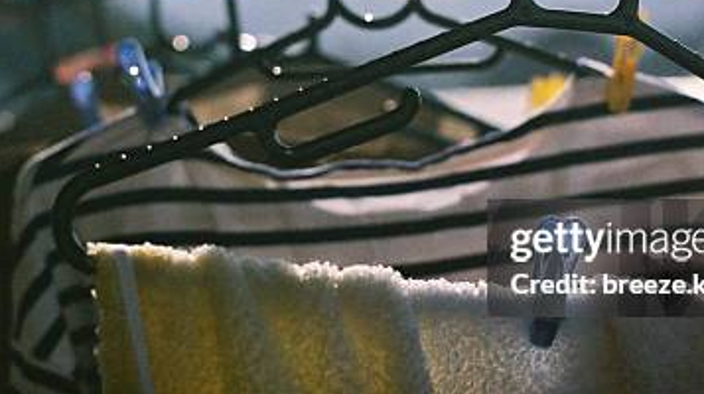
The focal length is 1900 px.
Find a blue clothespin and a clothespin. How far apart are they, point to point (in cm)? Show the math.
Blue clothespin: pixel (142, 79), depth ≈ 97.9 cm
Clothespin: pixel (624, 73), depth ≈ 101.4 cm
Offset across the image ≈ 25.2 cm
Depth offset = 101.4 − 97.9 = 3.5 cm
Total distance = √(offset across the image² + depth offset²) = √(25.2² + 3.5²) = 25.4 cm
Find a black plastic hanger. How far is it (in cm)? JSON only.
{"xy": [486, 30], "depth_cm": 78.7}
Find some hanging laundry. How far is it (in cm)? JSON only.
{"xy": [359, 219], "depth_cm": 102.9}
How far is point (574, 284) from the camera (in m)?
0.823
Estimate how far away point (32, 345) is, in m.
0.953
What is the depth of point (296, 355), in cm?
83.1
